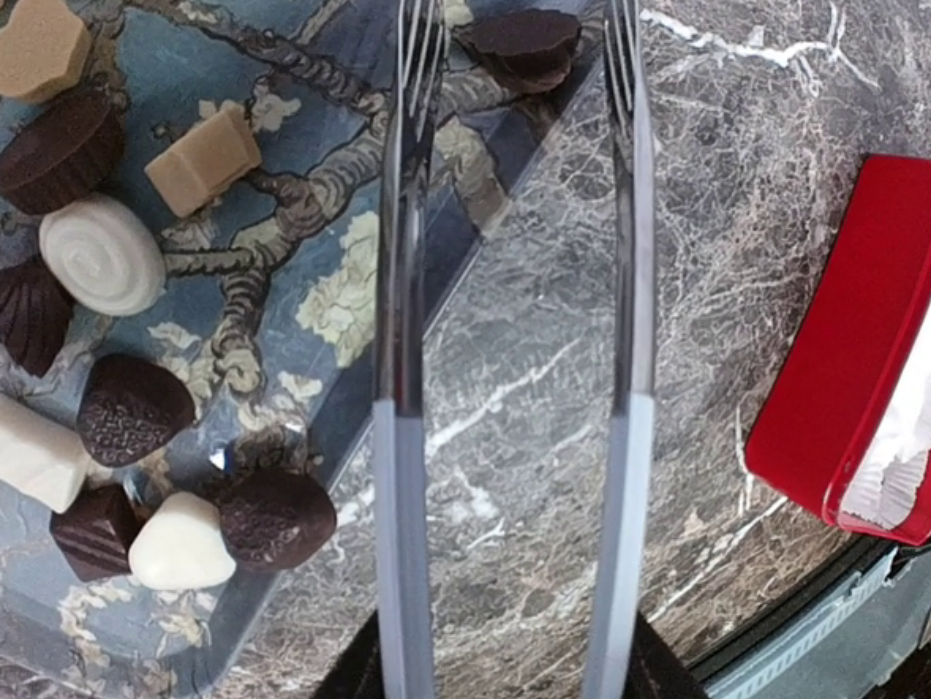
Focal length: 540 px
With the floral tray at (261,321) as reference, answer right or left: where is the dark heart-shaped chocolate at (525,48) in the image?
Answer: Right.
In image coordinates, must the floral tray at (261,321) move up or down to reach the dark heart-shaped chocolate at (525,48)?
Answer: Up.
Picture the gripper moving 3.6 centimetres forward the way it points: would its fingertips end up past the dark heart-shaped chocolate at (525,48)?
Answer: No.
